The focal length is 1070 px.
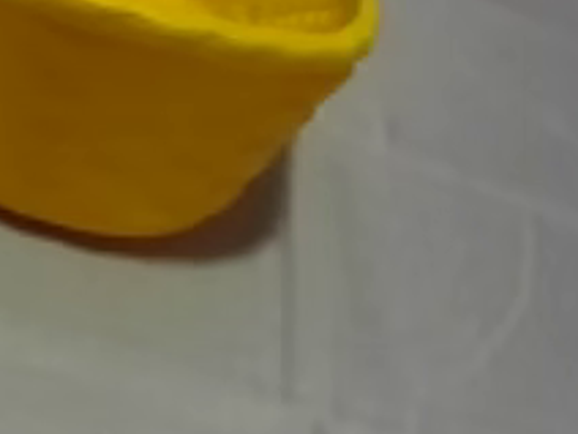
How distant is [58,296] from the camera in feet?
1.143

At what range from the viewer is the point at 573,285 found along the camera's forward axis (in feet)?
1.589

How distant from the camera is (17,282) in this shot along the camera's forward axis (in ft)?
1.131

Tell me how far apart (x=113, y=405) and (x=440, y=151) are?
0.247m

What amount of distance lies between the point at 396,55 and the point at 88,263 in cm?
26.0

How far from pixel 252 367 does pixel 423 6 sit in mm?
329

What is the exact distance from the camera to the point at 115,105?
319 mm

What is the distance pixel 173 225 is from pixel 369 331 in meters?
0.086

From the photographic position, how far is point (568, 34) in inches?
27.22

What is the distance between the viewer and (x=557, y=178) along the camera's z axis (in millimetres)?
546

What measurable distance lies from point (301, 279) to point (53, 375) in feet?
0.379

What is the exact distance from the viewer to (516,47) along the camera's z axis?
0.638m

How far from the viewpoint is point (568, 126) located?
0.595 metres

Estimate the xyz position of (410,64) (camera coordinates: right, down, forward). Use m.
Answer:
(0.066, -0.082, 0.565)

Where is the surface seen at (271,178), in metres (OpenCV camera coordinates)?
(-0.007, -0.016, 0.441)

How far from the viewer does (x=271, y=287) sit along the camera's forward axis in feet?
1.296

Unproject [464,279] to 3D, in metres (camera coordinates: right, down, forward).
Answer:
(0.075, 0.026, 0.450)

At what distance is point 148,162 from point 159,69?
42 millimetres
